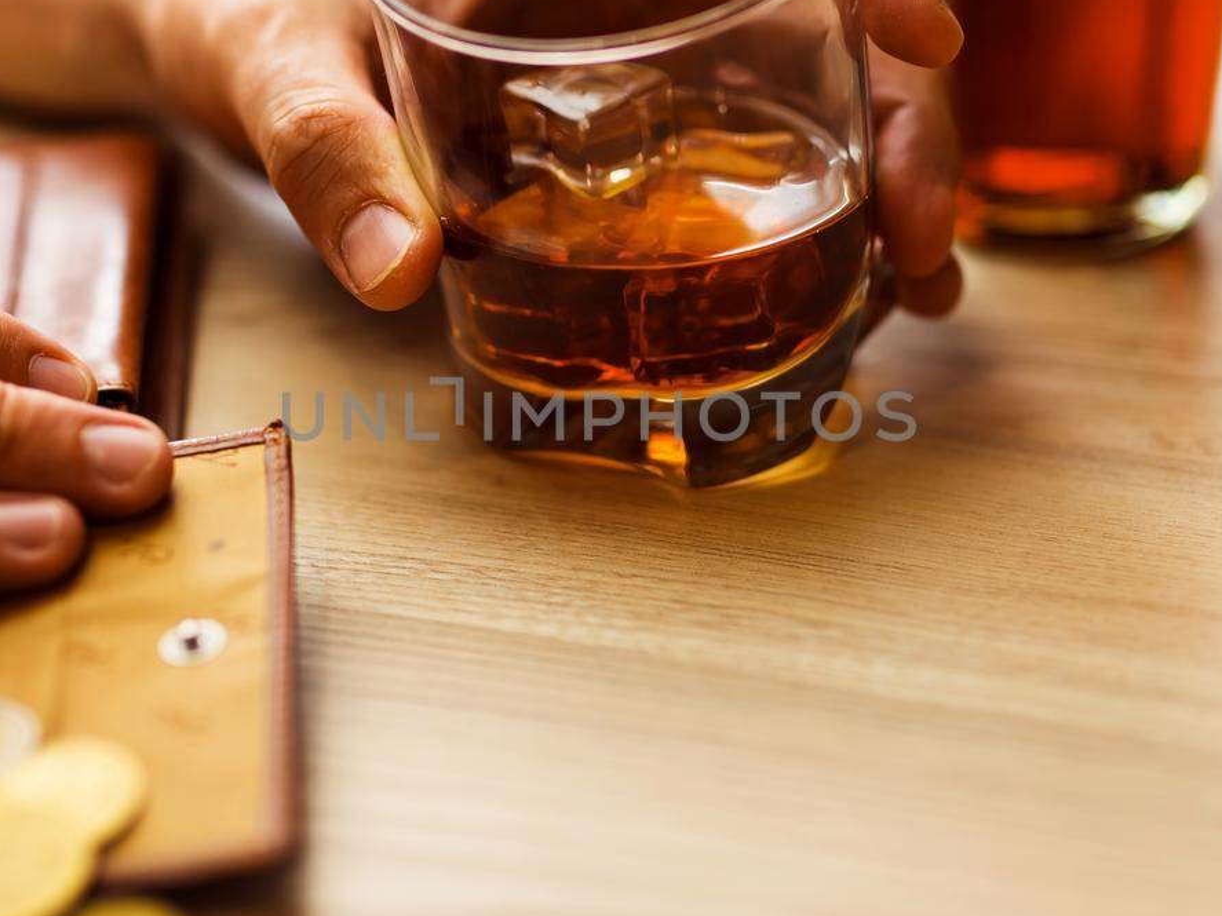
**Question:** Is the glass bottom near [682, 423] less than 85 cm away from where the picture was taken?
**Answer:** yes

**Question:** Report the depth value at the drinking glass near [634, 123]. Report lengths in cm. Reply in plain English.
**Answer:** Estimated at 43.4 cm.

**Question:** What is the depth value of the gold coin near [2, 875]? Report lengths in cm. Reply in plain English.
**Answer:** It's about 38.2 cm away.

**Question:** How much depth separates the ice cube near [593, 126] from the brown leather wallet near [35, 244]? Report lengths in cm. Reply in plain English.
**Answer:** Approximately 7.0 cm.

